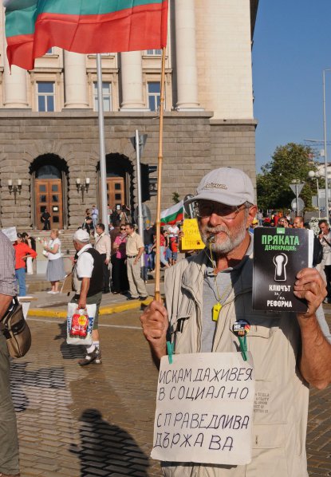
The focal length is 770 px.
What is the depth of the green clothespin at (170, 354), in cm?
322.3
